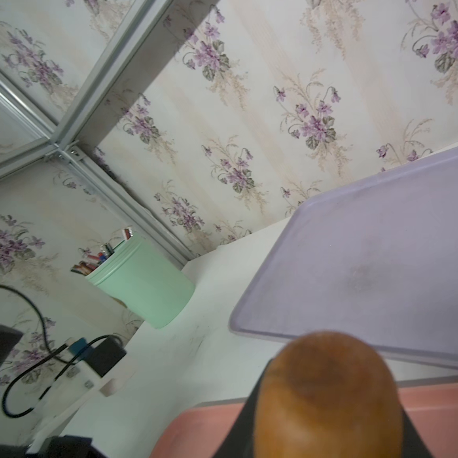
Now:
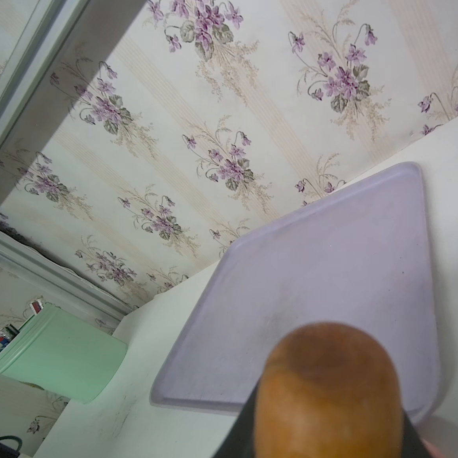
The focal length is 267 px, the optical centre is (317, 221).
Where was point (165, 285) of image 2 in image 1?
[228, 238]
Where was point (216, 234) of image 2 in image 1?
[286, 192]
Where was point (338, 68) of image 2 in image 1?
[452, 22]
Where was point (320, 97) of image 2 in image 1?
[425, 55]
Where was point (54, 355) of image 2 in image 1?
[140, 277]
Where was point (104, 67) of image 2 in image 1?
[214, 10]
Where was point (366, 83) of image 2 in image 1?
out of view
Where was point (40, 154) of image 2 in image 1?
[142, 96]
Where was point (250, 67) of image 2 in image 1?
[357, 17]
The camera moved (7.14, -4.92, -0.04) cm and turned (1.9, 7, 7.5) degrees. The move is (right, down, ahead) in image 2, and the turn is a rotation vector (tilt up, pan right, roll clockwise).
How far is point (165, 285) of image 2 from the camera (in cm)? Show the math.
Same point in image 1: (228, 238)
Lens distortion: small
Without the rotation = (228, 238) rotated by (-1.9, -7, -7.5) degrees = (194, 262)
Parallax in x = 194 − 165 = 29 px
Pixels from centre = 194 − 317 = -123 px
Depth = (focal length × move right − pixels from centre × move ahead) ÷ parallax = (267 × 7.14 − (-123) × (-0.04)) ÷ 29 = (1906.38 − 4.92) ÷ 29 = 1901.46 ÷ 29 = 65.6 cm
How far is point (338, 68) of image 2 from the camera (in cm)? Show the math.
Same point in image 1: (452, 22)
Lens distortion: small, but non-square pixels can throw off triangulation
Depth ≈ 37.7 cm
